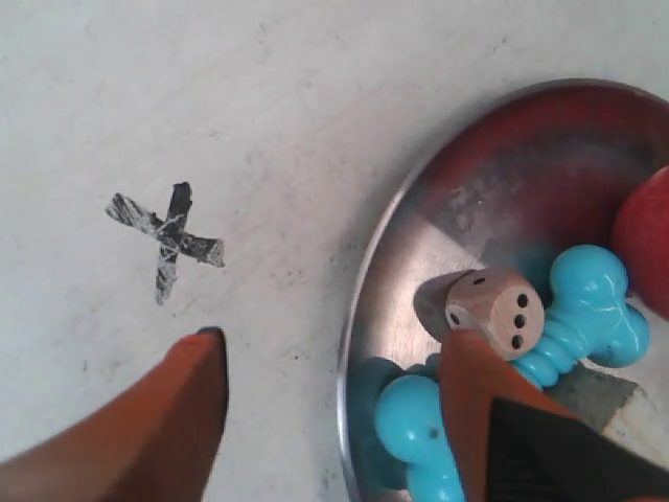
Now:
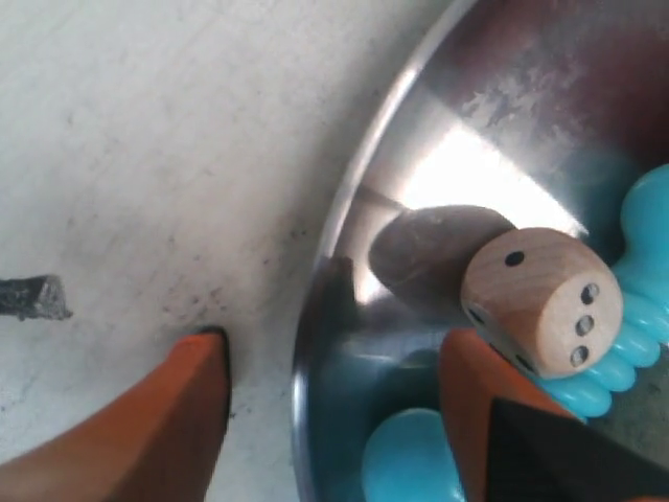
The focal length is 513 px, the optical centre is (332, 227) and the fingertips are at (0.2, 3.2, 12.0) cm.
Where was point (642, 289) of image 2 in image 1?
[562, 319]
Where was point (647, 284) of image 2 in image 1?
[566, 316]
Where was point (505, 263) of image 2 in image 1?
[473, 283]
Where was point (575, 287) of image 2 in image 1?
[513, 293]
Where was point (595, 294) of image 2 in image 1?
[526, 301]
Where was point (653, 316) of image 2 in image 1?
[570, 337]
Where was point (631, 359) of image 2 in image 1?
[556, 364]
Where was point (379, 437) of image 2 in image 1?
[388, 391]
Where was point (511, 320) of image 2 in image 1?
[475, 310]
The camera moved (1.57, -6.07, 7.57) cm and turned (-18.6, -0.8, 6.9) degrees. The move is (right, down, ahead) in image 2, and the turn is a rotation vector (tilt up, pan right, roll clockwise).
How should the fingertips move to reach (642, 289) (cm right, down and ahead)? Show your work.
In image 1: (562, 319)
Lens distortion: small
With the camera's turn undone = (562, 319) rotated by (18.6, 0.8, -6.9) degrees = (571, 122)
Disparity in y = 122 - 289 = -167 px
Pixels from centre = 122 - 227 = -105 px
Depth = (focal length · move down - pixels from centre · move ahead) / disparity = (513 · (-6.07) - (-105) · 7.57) / (-167) = (-3113.91 - (-794.85)) / (-167) = -2319.06 / (-167) = 13.9 cm
Right of the camera = (x - centre x) · depth / focal length = (642 - 332) · 13.9 / 513 = 8.4 cm
Down from the camera = (y - centre y) · depth / focal length = (289 - 227) · 13.9 / 513 = 1.7 cm
From the fingertips = (right, down, depth) - fingertips = (8.4, 1.7, 13.9) - (0.2, 3.2, 12.0) = (8.2, -1.5, 1.9) cm
Would closing now pinch that exact spot? no
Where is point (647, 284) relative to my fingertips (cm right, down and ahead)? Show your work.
In image 1: (566, 316)
Lens distortion: small
With the camera's turn undone = (566, 316) rotated by (18.6, 0.8, -6.9) degrees = (575, 119)
Disparity in y = 119 - 284 = -165 px
Pixels from centre = 119 - 227 = -108 px
Depth = (focal length · move down - pixels from centre · move ahead) / disparity = (513 · (-6.07) - (-108) · 7.57) / (-165) = (-3113.91 - (-817.56)) / (-165) = -2296.35 / (-165) = 13.9 cm
Right of the camera = (x - centre x) · depth / focal length = (647 - 332) · 13.9 / 513 = 8.5 cm
Down from the camera = (y - centre y) · depth / focal length = (284 - 227) · 13.9 / 513 = 1.5 cm
From the fingertips = (right, down, depth) - fingertips = (8.5, 1.5, 13.9) - (0.2, 3.2, 12.0) = (8.3, -1.7, 1.9) cm
Would closing now pinch that exact spot? no
